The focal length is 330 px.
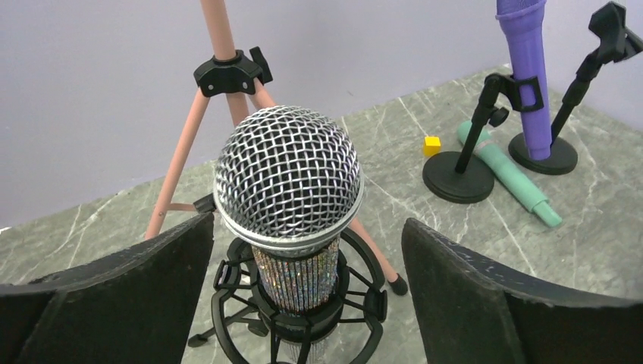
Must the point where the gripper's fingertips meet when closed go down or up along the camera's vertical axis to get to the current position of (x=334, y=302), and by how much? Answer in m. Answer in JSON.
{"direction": "down", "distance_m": 0.044}

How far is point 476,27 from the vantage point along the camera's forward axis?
73.5cm

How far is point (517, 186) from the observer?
1.671 ft

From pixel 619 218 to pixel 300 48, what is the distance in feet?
1.877

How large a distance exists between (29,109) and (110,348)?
0.537 meters

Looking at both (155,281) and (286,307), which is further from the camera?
(286,307)

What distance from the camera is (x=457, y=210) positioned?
51.1 cm

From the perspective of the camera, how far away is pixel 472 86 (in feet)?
2.532

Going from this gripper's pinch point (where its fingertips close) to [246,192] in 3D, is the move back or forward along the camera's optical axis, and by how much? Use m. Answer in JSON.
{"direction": "back", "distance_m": 0.047}

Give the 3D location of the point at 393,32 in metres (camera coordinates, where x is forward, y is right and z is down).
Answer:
(0.644, 0.143, -0.299)

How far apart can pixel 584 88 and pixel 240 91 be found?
1.673ft

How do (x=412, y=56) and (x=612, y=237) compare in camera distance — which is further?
(x=412, y=56)

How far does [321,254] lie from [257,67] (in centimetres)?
22.8

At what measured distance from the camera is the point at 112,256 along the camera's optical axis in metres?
0.093

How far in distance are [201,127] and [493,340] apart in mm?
582

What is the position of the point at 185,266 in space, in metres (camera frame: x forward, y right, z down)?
(0.119, -0.049, 0.030)

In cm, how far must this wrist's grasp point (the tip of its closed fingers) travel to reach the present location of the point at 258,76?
20.4

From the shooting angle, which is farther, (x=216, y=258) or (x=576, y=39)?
(x=576, y=39)

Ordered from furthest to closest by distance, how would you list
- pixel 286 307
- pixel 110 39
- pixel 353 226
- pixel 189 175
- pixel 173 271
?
pixel 189 175 > pixel 110 39 > pixel 353 226 > pixel 286 307 > pixel 173 271

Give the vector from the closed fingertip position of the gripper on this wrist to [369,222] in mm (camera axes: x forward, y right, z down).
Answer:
(351, 81, 41)

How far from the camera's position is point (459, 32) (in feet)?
2.357

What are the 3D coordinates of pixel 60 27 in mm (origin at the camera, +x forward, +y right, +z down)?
(416, -334, -201)

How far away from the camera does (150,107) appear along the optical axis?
1.709 ft

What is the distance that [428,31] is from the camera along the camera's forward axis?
2.230 feet

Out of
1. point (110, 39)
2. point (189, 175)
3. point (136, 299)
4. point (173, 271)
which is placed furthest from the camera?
point (189, 175)

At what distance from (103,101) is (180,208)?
0.242 metres

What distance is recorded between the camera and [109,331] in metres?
0.077
